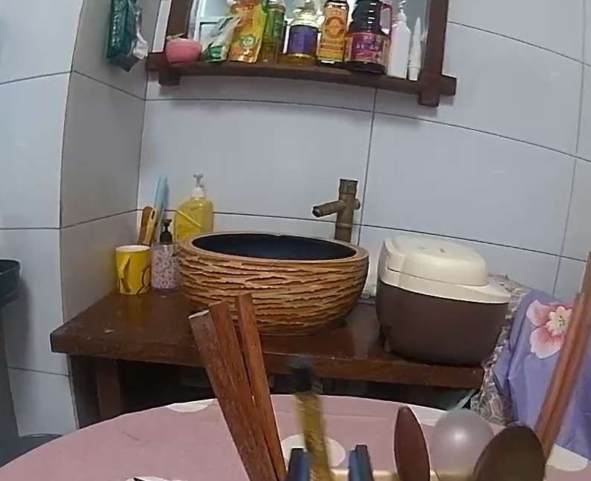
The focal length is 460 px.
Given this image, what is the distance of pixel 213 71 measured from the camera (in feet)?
3.589

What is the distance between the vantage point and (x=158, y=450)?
0.432 meters

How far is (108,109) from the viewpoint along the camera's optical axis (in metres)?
0.942

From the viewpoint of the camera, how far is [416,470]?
0.179m

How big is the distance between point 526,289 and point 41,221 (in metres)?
1.005

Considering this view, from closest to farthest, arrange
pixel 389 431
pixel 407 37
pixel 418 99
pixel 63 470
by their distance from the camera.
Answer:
pixel 63 470 < pixel 389 431 < pixel 407 37 < pixel 418 99

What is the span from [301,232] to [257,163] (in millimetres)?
212

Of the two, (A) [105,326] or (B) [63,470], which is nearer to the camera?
(B) [63,470]

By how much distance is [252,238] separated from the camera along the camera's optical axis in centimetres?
107.7

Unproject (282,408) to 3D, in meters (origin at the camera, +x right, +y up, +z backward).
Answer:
(-0.018, -0.208, -0.544)

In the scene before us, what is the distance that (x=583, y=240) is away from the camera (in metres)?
1.159

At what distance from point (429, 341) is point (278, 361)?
0.251m

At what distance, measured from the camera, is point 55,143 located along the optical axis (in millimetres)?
768

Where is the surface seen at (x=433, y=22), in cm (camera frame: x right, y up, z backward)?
(34.0, 59.1, -107.0)

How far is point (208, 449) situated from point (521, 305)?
25.93 inches

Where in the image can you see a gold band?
(310,433)

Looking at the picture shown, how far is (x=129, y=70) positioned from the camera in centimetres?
100.9

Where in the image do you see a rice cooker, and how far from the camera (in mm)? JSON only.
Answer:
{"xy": [436, 306], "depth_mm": 692}

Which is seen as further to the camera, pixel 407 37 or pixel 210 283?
pixel 407 37
